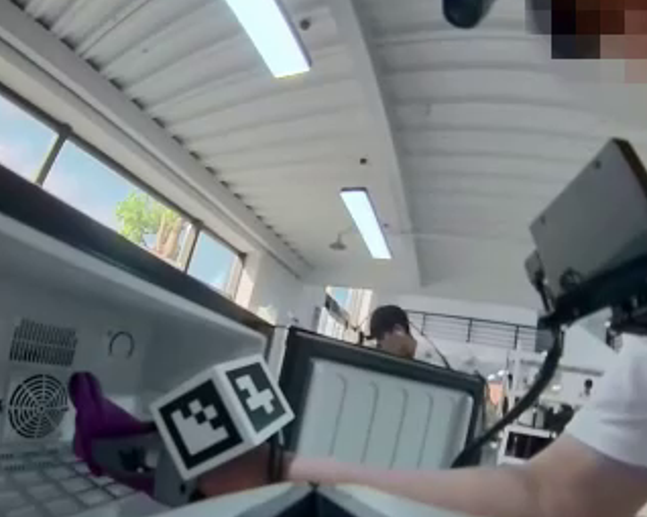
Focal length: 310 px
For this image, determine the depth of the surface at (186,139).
From where the picture was taken, the surface at (186,139) is about 250.0 cm away.
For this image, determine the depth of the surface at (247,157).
From where the picture was taken, the surface at (247,157) is about 265.2 cm away.
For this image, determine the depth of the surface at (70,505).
From where the picture was taken, the surface at (70,505) is about 14.1 cm away.
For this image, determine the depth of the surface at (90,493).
From where the picture was taken, the surface at (90,493) is about 16.9 cm away.
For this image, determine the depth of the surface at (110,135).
From where the picture was taken, the surface at (110,135) is about 208.3 cm away.
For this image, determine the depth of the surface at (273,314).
From where the picture was taken, the surface at (273,314) is about 362.7 cm away.
